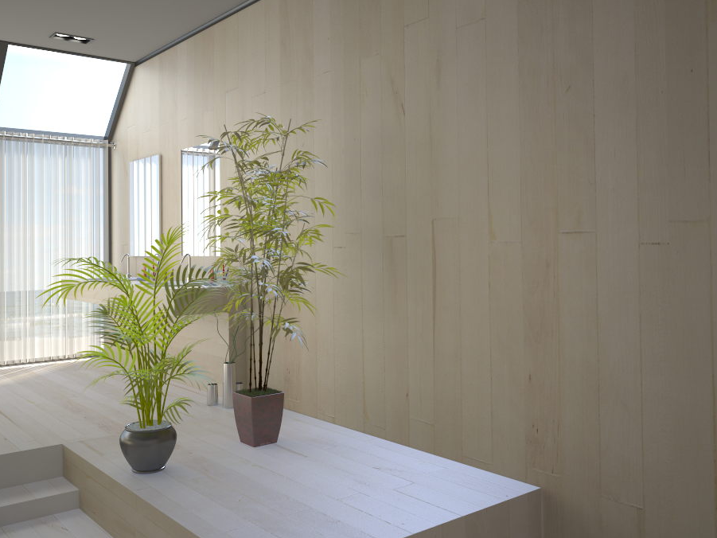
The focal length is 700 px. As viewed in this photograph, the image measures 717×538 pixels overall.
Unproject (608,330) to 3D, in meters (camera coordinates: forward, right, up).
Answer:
(2.78, 0.98, -0.24)

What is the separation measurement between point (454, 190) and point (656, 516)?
63.4 inches

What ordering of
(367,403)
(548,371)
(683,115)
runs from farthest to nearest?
(367,403) > (548,371) > (683,115)

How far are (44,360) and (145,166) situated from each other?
202 centimetres

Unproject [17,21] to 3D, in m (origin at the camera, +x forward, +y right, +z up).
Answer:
(5.19, -2.56, 1.85)

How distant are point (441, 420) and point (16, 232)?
459 cm

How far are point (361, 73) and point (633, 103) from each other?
65.8 inches

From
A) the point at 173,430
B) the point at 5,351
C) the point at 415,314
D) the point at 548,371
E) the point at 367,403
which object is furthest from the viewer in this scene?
the point at 5,351

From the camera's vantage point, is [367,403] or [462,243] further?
[367,403]

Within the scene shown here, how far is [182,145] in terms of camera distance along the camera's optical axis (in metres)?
5.66

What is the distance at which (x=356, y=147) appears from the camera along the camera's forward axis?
3.95 m

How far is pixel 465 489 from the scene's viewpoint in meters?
3.03

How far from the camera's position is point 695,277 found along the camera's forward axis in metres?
2.51

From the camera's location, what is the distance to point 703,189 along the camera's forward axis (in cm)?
248

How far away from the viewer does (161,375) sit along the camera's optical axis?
3349 millimetres

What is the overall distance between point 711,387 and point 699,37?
1.23 meters

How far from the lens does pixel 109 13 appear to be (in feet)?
16.5

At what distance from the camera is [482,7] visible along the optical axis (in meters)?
3.21

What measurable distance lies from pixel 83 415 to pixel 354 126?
246 cm

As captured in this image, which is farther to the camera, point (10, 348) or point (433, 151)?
point (10, 348)

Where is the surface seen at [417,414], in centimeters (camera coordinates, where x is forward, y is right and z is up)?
(363, 30, -74)

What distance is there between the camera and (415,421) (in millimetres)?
3641

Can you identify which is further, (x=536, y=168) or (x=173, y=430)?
(x=173, y=430)
